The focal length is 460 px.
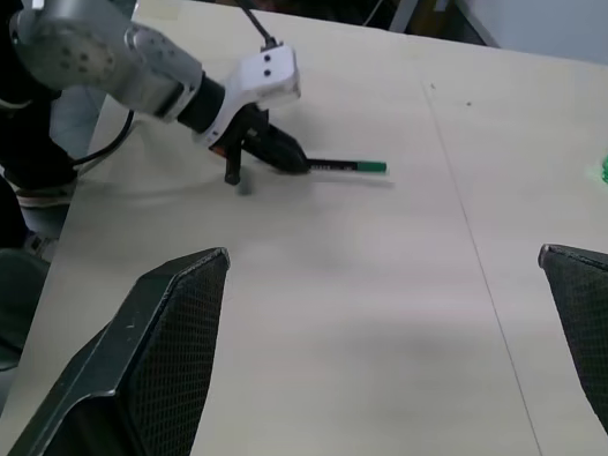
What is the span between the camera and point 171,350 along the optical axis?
0.070 meters

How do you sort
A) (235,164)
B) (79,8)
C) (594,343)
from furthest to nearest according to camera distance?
(235,164) → (79,8) → (594,343)

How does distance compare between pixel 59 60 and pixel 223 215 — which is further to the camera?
pixel 223 215

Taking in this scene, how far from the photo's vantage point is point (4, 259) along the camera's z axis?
460 millimetres

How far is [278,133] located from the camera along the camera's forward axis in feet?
1.458

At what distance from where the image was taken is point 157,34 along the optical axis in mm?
358

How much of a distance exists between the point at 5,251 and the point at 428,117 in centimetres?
51.5

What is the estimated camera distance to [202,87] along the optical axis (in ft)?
1.271

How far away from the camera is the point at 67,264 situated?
38.6 centimetres

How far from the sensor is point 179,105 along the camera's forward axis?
0.383m

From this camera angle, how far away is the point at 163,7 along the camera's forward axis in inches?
24.51

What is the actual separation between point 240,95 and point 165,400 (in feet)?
1.161

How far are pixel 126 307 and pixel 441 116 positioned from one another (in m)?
0.597

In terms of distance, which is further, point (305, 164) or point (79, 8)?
point (305, 164)

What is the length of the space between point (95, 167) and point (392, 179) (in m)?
0.310

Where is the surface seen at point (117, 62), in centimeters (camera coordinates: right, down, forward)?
(-13.7, -12.1, 33.8)

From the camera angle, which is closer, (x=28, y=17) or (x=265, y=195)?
(x=28, y=17)

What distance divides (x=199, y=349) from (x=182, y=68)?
333mm

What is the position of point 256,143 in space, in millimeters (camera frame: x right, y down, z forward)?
(-44, -80, 434)

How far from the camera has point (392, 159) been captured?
1.746 feet

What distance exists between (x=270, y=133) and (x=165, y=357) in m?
0.385

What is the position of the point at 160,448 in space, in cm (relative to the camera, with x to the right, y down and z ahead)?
(-2.1, 3.2, 6.6)

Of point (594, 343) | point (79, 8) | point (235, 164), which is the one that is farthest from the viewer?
point (235, 164)
